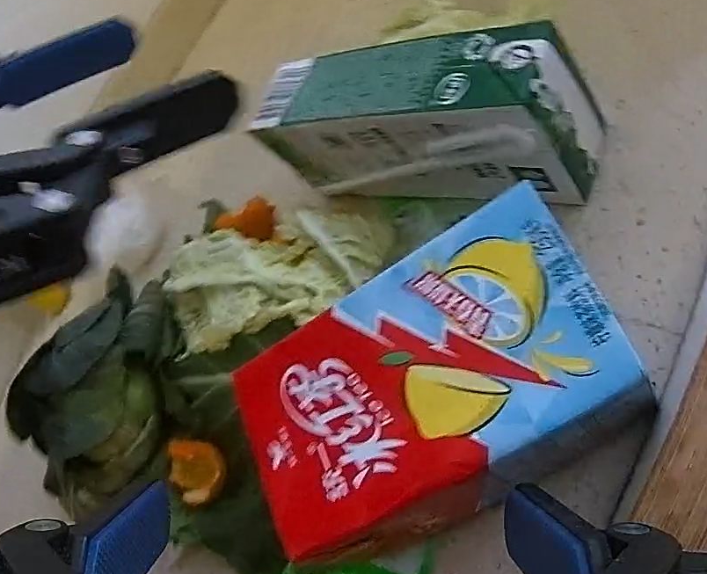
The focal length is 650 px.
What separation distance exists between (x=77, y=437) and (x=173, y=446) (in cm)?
4.1

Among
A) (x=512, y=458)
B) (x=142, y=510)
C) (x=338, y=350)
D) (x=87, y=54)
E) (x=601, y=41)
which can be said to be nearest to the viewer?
(x=142, y=510)

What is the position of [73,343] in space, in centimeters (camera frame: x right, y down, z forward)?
(-12.0, 2.3, 26.3)

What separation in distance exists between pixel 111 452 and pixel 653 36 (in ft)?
0.93

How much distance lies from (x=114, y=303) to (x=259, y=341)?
3.22 inches

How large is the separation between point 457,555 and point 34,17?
463mm

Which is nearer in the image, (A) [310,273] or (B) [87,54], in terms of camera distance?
(B) [87,54]

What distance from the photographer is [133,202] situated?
0.37 m

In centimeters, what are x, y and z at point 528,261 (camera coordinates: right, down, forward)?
(4.4, -0.7, 16.2)

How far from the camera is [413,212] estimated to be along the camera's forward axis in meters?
0.25

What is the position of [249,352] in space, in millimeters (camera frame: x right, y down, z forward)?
(-40, 25, 247)

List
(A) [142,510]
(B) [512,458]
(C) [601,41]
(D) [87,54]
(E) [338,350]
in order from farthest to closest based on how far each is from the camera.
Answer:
(C) [601,41], (D) [87,54], (E) [338,350], (B) [512,458], (A) [142,510]

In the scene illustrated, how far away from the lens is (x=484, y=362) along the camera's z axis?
159 mm

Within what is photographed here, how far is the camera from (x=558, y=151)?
0.19 m

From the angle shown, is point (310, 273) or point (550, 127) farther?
point (310, 273)

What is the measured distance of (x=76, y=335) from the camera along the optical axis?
266 mm

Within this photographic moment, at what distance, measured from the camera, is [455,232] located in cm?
17.5

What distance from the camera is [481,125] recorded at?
195 mm

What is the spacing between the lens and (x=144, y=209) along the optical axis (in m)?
0.37

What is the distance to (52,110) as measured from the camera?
451 mm

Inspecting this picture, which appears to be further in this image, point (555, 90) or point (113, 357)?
point (113, 357)

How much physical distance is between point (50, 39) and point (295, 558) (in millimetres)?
436

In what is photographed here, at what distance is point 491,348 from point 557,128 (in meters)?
0.08
